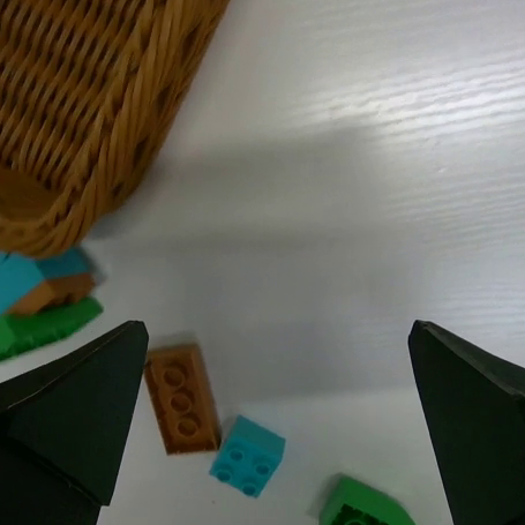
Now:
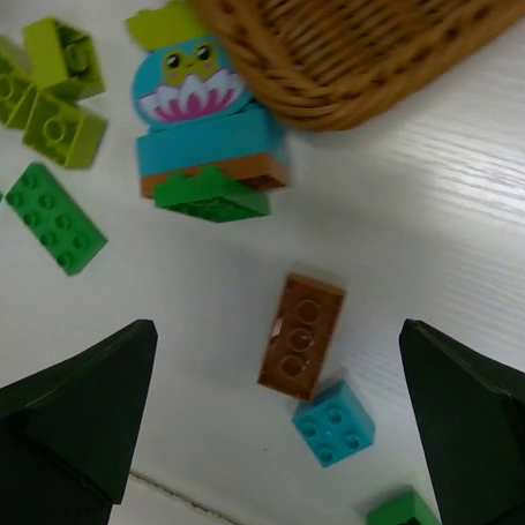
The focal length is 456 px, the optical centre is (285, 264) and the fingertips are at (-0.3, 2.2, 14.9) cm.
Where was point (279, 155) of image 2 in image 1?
[66, 270]
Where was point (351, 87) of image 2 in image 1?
[57, 210]
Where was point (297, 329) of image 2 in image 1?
[172, 396]
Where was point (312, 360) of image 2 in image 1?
[200, 413]
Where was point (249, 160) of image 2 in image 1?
[34, 294]
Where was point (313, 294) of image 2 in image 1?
[168, 362]
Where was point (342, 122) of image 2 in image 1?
[69, 240]
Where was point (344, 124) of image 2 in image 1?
[71, 240]
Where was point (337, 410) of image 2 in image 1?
[234, 448]
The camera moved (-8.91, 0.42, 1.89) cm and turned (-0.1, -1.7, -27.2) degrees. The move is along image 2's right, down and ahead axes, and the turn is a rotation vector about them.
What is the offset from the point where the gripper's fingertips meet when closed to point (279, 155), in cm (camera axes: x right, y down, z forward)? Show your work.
Match in image 1: (66, 270)
Lens distortion: small
Corrected for the turn = (66, 270) rotated by (0.1, 1.7, 27.2) degrees = (103, 173)
Disparity in x = 103 - 279 = -176 px
Pixels from centre = 103 - 285 = -182 px
Depth = (focal length × move right - pixels from centre × move ahead) / disparity = (456 × (-8.91) - (-182) × 1.89) / (-176) = (-4062.96 - (-343.98)) / (-176) = -3718.98 / (-176) = 21.1 cm
Right of the camera = (x - centre x) × depth / focal length = (279 - 285) × 21.1 / 456 = -0.3 cm
Down from the camera = (y - centre y) × depth / focal length = (155 - 264) × 21.1 / 456 = -5.0 cm
Offset = (right, down, depth) - fingertips = (-0.3, -5.0, 21.1) - (-0.3, 2.2, 14.9) = (0.0, -7.2, 6.2) cm
Would closing now pinch that exact spot? no
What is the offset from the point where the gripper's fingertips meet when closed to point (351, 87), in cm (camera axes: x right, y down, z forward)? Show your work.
Match in image 1: (57, 210)
Lens distortion: small
Corrected for the turn = (57, 210) rotated by (0.1, 1.7, 27.2) degrees = (122, 116)
Disparity in x = 122 - 351 = -229 px
Pixels from centre = 122 - 285 = -163 px
Depth = (focal length × move right - pixels from centre × move ahead) / disparity = (456 × (-8.91) - (-163) × 1.89) / (-229) = (-4062.96 - (-308.07)) / (-229) = -3754.89 / (-229) = 16.4 cm
Right of the camera = (x - centre x) × depth / focal length = (351 - 285) × 16.4 / 456 = 2.4 cm
Down from the camera = (y - centre y) × depth / focal length = (87 - 264) × 16.4 / 456 = -6.4 cm
Offset = (right, down, depth) - fingertips = (2.4, -6.4, 16.4) - (-0.3, 2.2, 14.9) = (2.7, -8.6, 1.5) cm
Would closing now pinch that exact spot? no
